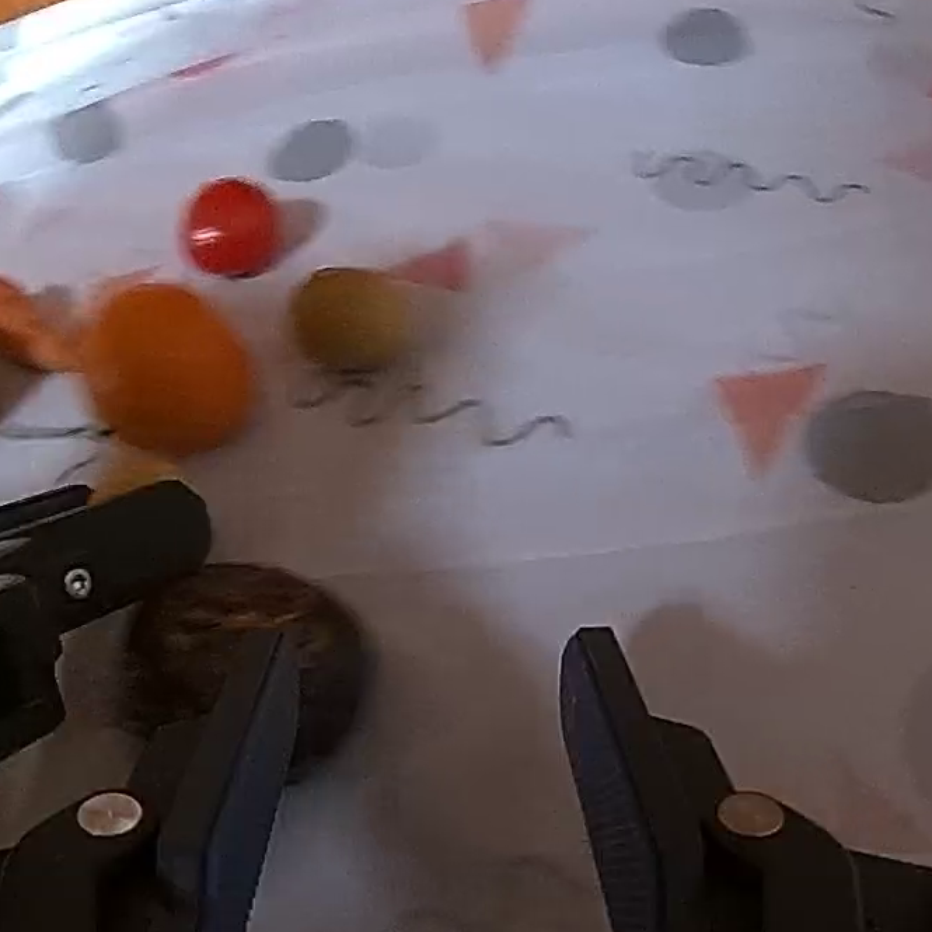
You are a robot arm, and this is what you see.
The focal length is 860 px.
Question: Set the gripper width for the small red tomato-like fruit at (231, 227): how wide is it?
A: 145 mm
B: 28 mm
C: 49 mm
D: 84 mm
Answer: B: 28 mm

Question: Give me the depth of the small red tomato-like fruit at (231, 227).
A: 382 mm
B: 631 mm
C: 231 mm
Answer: C: 231 mm

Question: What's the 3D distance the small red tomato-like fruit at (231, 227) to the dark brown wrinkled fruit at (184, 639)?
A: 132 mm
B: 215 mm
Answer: A: 132 mm

